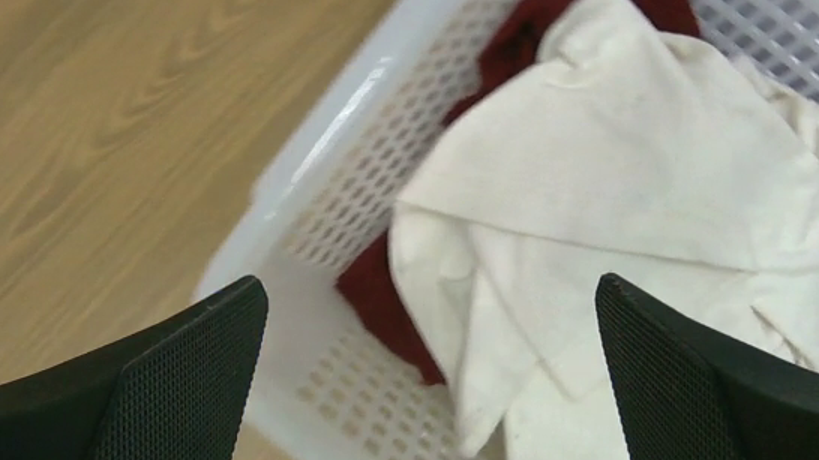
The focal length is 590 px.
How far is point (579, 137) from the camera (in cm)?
24.7
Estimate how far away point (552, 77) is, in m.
0.253
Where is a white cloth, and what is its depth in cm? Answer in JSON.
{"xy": [642, 158], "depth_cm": 24.1}
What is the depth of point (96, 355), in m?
0.096
